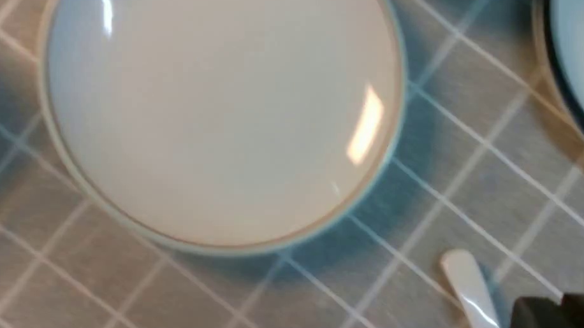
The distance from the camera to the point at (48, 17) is 30 cm.
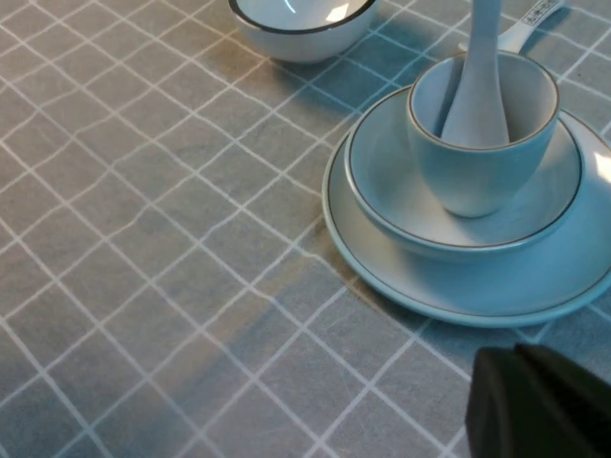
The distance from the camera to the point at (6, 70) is 50 cm.
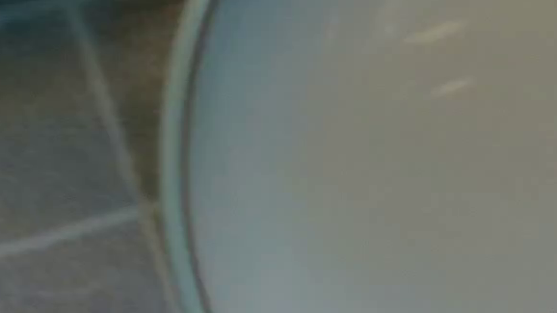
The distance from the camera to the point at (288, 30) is 18 cm.
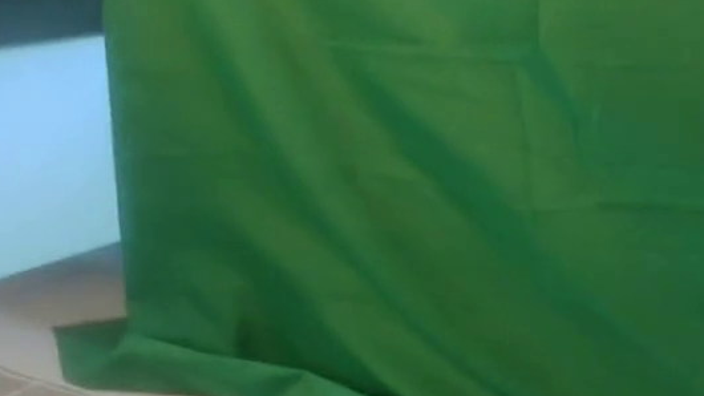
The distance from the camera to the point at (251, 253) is 72 cm.
